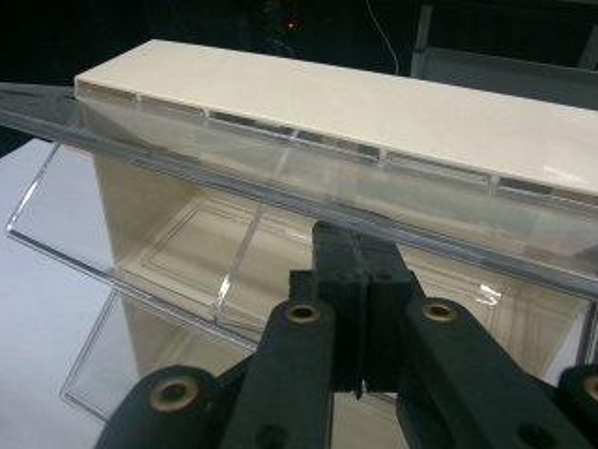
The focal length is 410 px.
camera-nearest of the cream organizer box at (363, 103) and the spot at pixel (469, 62) ... the cream organizer box at (363, 103)
the spot at pixel (402, 86) to the cream organizer box at (363, 103) straight line ... 0.026 meters
farther from viewpoint the spot at pixel (417, 339) vs the spot at pixel (152, 247) ... the spot at pixel (152, 247)
